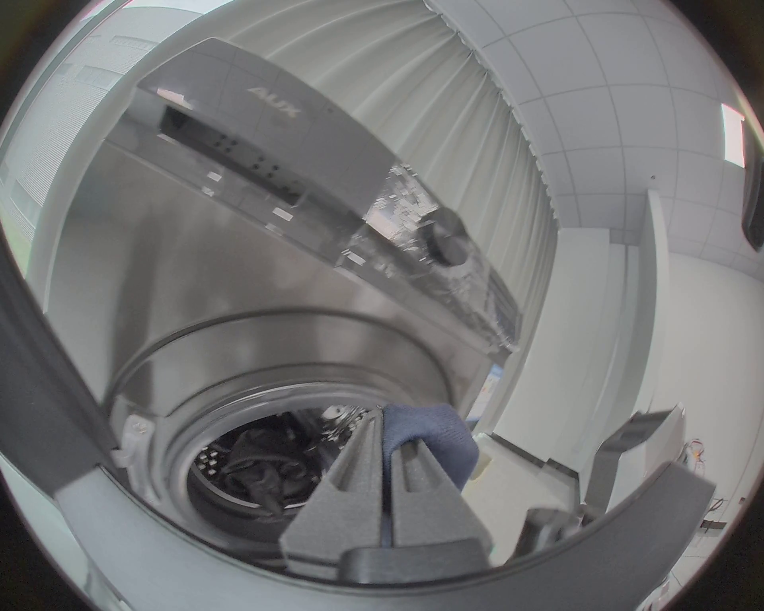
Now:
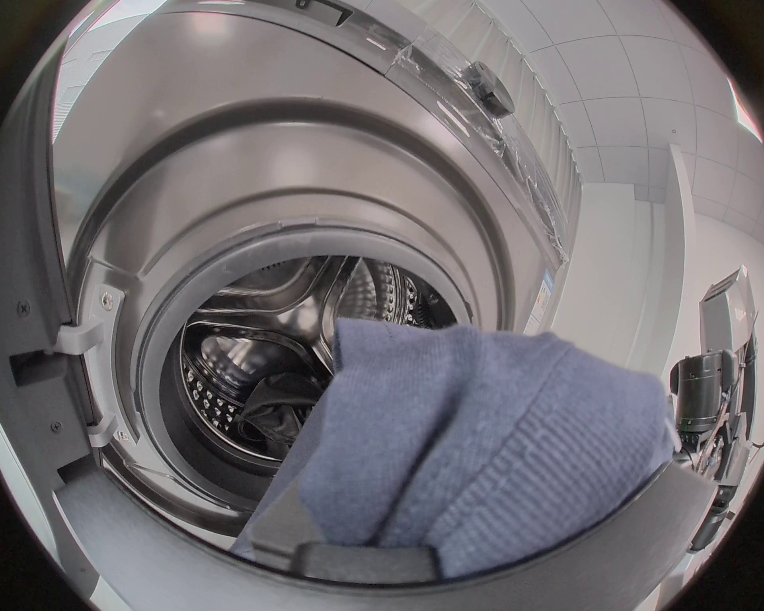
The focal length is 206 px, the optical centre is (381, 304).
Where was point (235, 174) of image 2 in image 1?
[229, 359]
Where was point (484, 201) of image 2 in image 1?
[427, 342]
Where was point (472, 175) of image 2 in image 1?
[418, 327]
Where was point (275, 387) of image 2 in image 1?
[254, 443]
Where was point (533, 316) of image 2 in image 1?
[478, 402]
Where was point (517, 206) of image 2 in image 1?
[462, 333]
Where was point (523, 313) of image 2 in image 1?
[467, 405]
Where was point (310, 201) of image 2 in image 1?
[284, 373]
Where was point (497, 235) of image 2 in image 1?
[439, 362]
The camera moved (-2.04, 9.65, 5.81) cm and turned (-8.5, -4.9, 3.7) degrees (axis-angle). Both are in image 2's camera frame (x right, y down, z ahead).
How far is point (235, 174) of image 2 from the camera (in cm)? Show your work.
In image 1: (229, 359)
Lens distortion: too large to triangulate
Estimated depth ~ 8.4 cm
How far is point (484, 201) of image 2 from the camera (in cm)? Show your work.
In image 1: (427, 342)
Lens distortion: too large to triangulate
Estimated depth ~ 15.9 cm
